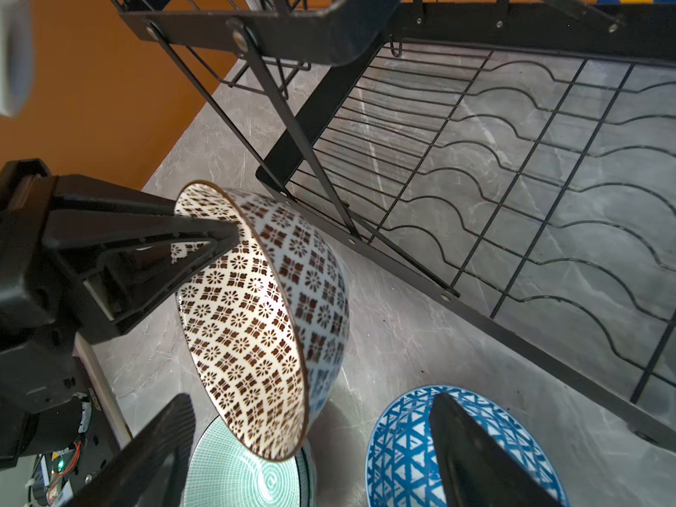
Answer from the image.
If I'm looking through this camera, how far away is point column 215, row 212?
5.8 in

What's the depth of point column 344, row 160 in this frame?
15.1 in

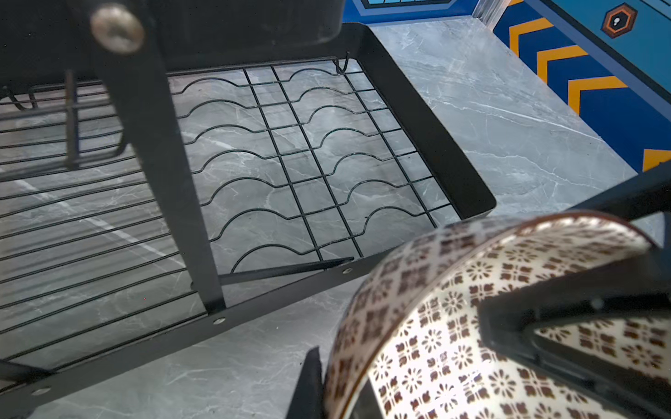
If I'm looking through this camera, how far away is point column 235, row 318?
8.9 in

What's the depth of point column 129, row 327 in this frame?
9.6 in

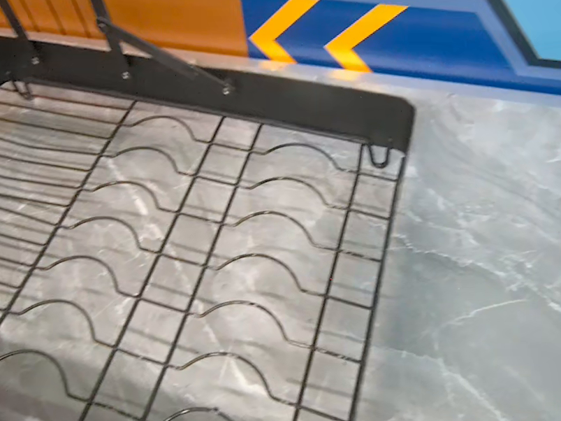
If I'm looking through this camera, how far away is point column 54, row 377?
12.7 in

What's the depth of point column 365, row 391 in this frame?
12.0 in

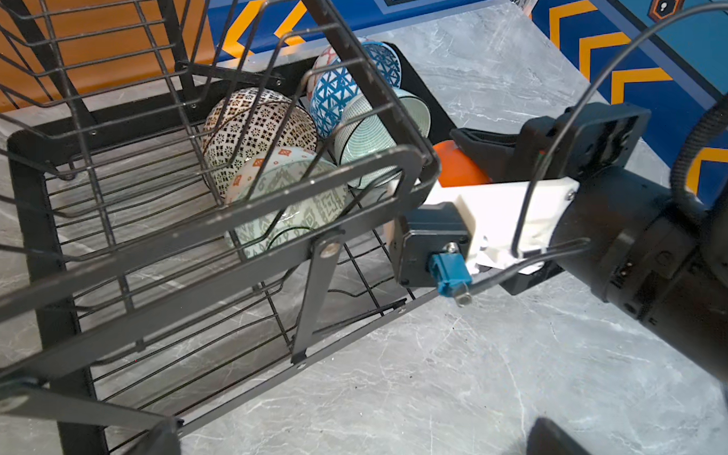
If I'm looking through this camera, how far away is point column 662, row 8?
21.9 in

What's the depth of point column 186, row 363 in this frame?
12.4 in

